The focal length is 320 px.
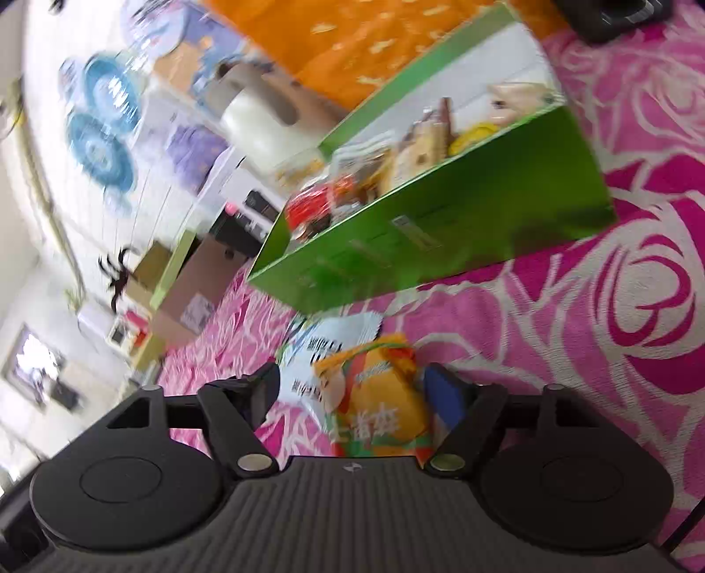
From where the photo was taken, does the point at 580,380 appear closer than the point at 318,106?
Yes

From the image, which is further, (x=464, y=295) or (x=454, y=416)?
(x=464, y=295)

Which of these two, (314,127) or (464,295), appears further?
(314,127)

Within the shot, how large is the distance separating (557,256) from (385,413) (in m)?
0.10

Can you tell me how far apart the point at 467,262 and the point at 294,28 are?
0.31 meters

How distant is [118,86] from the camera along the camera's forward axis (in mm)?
445

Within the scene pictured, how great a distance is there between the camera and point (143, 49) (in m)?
0.37

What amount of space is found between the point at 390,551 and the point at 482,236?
0.445 ft

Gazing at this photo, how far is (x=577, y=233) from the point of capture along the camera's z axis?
120mm

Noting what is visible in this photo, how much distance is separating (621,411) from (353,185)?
20.2cm

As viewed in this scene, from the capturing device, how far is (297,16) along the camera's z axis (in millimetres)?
257

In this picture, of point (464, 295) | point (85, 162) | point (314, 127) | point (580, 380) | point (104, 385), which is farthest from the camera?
point (104, 385)

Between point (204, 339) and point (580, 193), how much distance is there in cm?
65.3

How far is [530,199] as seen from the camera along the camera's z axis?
0.375 feet

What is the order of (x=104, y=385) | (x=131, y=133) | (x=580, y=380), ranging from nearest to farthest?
(x=580, y=380) < (x=131, y=133) < (x=104, y=385)

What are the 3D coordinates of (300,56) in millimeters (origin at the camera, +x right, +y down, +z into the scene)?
(-59, -255, 297)

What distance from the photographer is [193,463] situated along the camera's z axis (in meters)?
0.05

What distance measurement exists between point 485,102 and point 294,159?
0.18 metres

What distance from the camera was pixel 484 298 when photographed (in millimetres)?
154

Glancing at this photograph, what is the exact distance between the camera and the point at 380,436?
0.12 m

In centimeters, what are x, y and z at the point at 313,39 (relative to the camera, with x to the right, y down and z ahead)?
(-4.3, -26.7, 28.0)

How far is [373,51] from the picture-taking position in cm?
28.0

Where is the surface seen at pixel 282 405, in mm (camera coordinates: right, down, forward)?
(-55, 91, 237)
